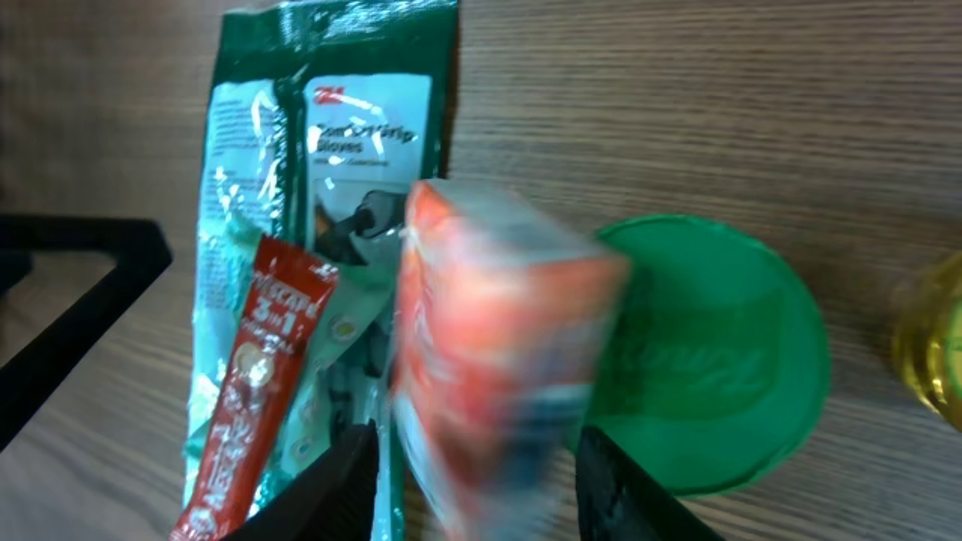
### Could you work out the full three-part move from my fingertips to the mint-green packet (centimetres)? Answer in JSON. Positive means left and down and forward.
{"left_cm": 6.9, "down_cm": -5.6, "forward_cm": 16.5}

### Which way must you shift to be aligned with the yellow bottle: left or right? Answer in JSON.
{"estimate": "right"}

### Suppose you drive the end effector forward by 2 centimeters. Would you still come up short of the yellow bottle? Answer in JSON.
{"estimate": true}

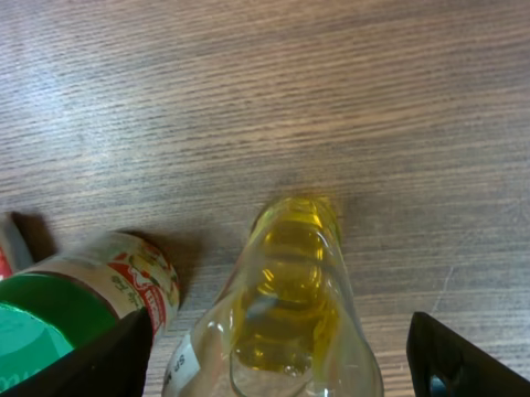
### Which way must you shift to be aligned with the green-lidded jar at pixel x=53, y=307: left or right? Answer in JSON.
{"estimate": "left"}

